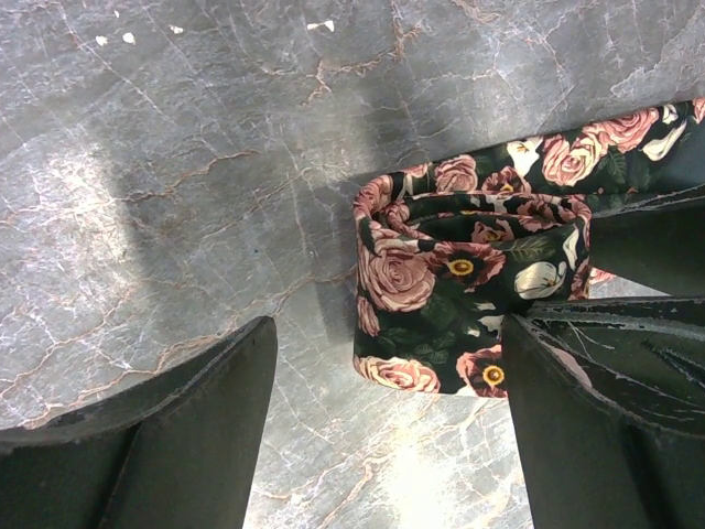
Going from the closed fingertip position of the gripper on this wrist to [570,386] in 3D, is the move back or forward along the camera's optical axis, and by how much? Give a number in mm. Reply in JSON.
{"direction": "back", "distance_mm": 62}

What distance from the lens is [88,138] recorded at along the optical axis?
14.8 centimetres

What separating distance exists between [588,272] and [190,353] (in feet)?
0.451

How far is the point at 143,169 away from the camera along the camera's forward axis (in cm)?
15.4

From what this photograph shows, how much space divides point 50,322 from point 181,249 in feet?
0.149

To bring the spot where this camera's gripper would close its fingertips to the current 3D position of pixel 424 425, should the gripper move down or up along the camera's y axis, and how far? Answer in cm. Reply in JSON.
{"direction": "down", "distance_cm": 5.5}

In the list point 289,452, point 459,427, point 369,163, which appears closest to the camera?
point 369,163

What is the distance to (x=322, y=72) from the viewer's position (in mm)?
162

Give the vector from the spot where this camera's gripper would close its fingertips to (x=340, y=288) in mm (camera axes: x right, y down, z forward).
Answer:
(-15, -10, 36)

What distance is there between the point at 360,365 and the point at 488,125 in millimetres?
105

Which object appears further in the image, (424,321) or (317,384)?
(317,384)

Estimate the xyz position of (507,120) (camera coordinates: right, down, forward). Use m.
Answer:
(0.062, -0.058, 0.186)

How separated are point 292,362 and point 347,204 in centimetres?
6.4

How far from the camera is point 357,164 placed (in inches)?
6.84

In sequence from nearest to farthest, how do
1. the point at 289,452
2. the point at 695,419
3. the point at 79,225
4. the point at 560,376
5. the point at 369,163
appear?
the point at 695,419, the point at 560,376, the point at 79,225, the point at 369,163, the point at 289,452

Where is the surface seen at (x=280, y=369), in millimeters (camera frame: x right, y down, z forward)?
(-27, 40, 186)

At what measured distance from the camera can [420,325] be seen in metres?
0.144

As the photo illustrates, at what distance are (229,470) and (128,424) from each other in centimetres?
4.0

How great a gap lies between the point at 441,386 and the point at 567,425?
6.9cm

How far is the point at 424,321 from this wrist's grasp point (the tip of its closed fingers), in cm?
1.3

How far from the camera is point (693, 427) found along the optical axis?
6.1cm

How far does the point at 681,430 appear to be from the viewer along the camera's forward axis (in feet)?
0.191

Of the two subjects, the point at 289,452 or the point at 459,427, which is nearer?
the point at 289,452

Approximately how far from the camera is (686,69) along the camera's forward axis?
206mm

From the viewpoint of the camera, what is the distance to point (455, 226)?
0.519 ft

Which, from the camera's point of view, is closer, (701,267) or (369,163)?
(701,267)

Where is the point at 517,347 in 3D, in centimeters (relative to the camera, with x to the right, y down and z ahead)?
(4.4, 2.2, 12.4)
